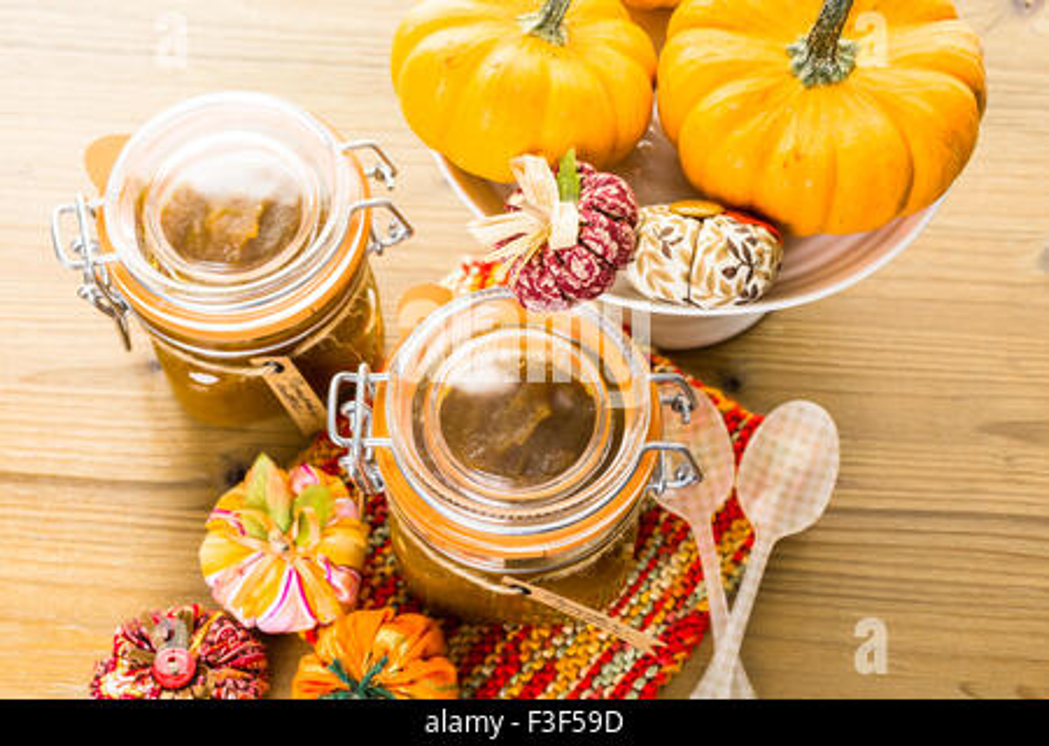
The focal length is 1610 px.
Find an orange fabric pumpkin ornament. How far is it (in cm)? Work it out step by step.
Location: (376, 660)
Opposite edges: (299, 663), (446, 658)
Span in the image = √((446 - 299)² + (663 - 658)²) = 147 px
True span ≈ 5.5 cm
Distance = focal length × true span / span in the image = 1610 × 5.5 / 147 = 60.2 cm
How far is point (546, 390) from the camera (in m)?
0.568
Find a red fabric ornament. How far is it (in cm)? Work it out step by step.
Location: (182, 658)
Opposite edges: (96, 665), (264, 656)
Span in the image = √((264 - 96)² + (665 - 656)²) = 168 px
True span ≈ 6.4 cm
Distance = focal length × true span / span in the image = 1610 × 6.4 / 168 = 61.3 cm
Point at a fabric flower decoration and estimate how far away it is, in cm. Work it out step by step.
Location: (285, 549)
Opposite edges: (262, 630), (311, 467)
Span in the image = √((311 - 262)² + (630 - 467)²) = 170 px
True span ≈ 6.5 cm
Distance = focal length × true span / span in the image = 1610 × 6.5 / 170 = 61.6 cm
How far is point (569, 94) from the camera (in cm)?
56.8
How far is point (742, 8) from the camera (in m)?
0.579
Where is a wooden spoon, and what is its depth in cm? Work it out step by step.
Location: (707, 507)
Opposite edges: (700, 392), (737, 695)
Span in the image = √((737 - 700)² + (695 - 392)²) = 305 px
True span ≈ 12.1 cm
Distance = focal length × true span / span in the image = 1610 × 12.1 / 305 = 63.9 cm
